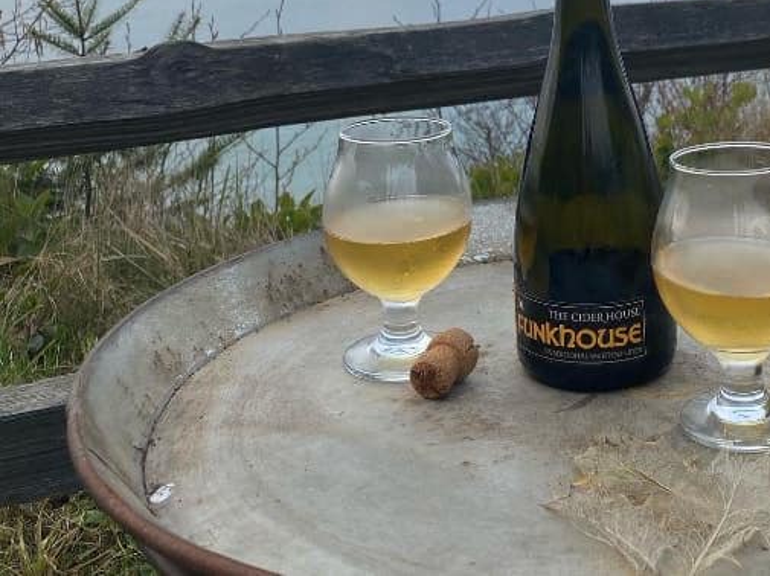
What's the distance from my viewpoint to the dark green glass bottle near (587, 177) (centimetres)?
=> 106.8cm
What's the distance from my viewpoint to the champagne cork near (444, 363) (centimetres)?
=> 100.7cm
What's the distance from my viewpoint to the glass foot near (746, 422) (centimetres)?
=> 95.9cm
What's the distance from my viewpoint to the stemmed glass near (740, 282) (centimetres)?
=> 91.4cm
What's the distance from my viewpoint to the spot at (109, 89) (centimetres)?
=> 146.7cm
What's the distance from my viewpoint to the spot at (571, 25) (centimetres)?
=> 104.7cm
